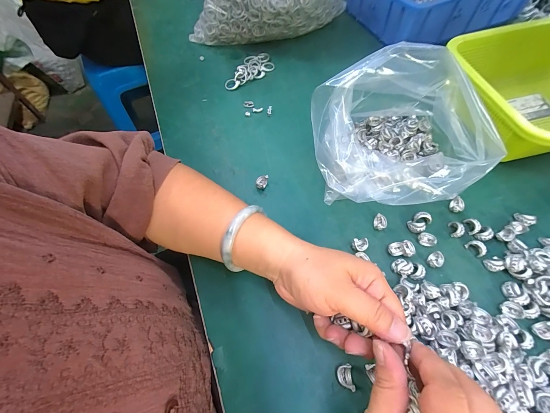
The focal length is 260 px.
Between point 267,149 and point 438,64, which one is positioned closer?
point 438,64

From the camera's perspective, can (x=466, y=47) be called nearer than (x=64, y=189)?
No

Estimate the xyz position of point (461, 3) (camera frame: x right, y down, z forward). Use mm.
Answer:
(300, -327, 423)

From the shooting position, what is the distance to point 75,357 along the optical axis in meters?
0.145

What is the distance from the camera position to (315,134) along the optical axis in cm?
25.4

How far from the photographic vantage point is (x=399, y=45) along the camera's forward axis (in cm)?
21.9

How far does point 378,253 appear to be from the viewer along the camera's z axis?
0.297 metres

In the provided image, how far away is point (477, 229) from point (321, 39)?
0.428 m

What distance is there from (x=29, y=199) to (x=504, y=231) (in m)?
0.433

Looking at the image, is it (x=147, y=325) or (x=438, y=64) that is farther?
(x=438, y=64)

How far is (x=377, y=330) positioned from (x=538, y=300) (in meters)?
0.198

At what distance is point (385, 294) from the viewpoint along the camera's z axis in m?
0.203

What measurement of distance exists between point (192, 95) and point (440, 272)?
0.427m

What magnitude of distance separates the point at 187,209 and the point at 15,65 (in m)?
1.644

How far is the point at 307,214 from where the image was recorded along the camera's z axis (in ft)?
1.062

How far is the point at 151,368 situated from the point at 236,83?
40.9 centimetres

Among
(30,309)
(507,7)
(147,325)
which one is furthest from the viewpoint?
(507,7)

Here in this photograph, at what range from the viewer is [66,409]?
136mm

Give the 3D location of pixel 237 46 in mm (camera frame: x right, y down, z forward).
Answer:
(-72, -307, 491)

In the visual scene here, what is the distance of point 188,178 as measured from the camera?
0.268 m

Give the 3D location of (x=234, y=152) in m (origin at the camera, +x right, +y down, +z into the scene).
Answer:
(-0.058, -0.077, 0.366)

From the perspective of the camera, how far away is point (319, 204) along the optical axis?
1.076 feet

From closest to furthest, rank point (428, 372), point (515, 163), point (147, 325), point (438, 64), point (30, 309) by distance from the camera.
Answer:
point (30, 309)
point (428, 372)
point (147, 325)
point (438, 64)
point (515, 163)
